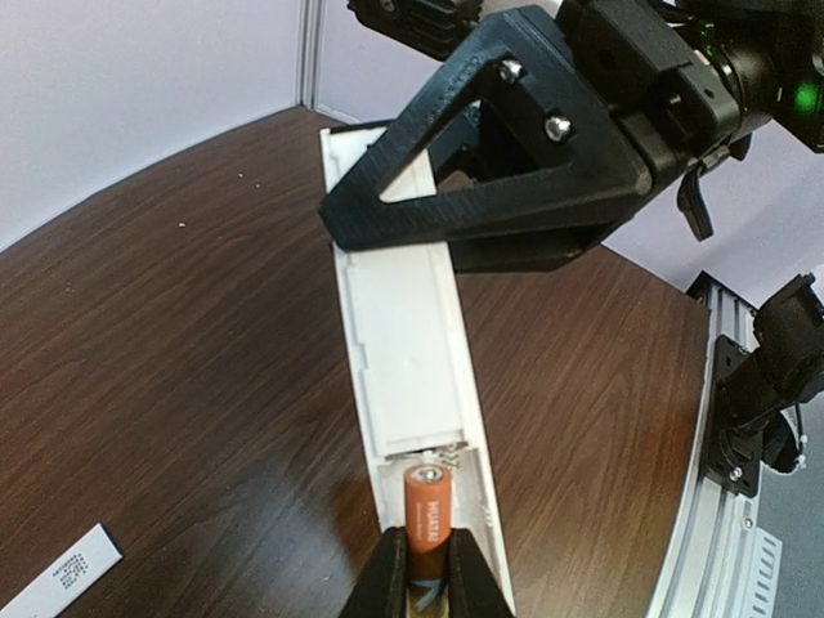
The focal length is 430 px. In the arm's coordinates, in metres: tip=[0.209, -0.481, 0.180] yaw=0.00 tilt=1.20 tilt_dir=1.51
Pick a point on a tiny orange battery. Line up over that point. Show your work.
Tiny orange battery: pixel (428, 483)
Where the gripper would land: (428, 546)
Error right in the picture: about -0.004 m
Error up in the picture: about 0.008 m
Picture right, in the arm's axes = (cos(yaw), sin(yaw)) = (cos(0.00), sin(0.00)) = (1.000, 0.000)
Picture up, in the arm's axes = (-sin(yaw), cos(yaw)) = (0.000, 1.000)
Move = error right * picture right + error up * picture up = -0.004 * (1.000, 0.000) + 0.008 * (0.000, 1.000) = (-0.004, 0.008) m
New position = tip + move = (0.209, -0.481) + (-0.004, 0.008) = (0.205, -0.473) m
Distance to move = sqrt((-0.004)^2 + 0.008^2) = 0.009 m
Lined up before the move (within 0.02 m)? 0.009 < 0.02, so yes
